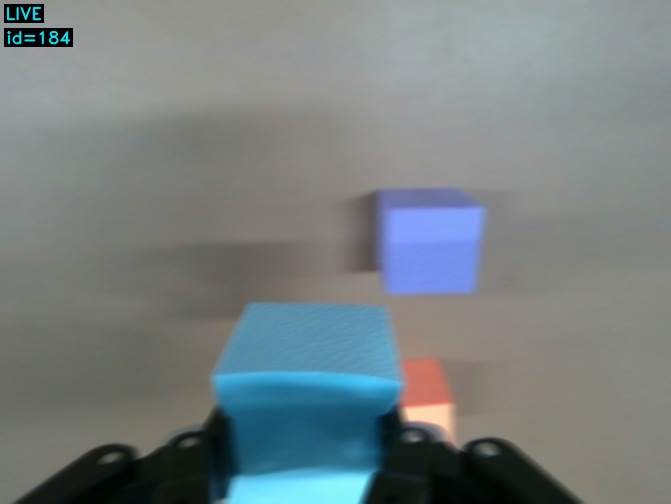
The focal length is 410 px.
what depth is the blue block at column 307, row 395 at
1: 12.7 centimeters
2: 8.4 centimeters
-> 1: 12.7 centimeters
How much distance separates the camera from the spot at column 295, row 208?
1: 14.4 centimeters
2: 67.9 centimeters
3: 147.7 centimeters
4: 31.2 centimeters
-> 4: 31.2 centimeters
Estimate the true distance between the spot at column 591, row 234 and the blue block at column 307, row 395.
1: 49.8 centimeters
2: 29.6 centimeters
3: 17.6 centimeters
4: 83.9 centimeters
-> 2: 29.6 centimeters
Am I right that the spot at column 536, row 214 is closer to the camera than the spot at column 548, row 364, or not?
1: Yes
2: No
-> 1: Yes
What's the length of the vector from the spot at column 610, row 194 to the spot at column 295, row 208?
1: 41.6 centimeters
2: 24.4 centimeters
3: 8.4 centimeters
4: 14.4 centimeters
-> 2: 24.4 centimeters
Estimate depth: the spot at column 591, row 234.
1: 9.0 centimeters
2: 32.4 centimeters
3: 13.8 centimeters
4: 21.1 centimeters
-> 2: 32.4 centimeters
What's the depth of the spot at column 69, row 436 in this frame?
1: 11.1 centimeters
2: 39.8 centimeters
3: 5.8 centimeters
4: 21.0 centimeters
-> 2: 39.8 centimeters
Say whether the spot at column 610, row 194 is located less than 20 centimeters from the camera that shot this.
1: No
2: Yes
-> 1: No
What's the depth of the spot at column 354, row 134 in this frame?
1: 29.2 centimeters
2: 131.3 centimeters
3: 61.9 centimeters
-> 1: 29.2 centimeters
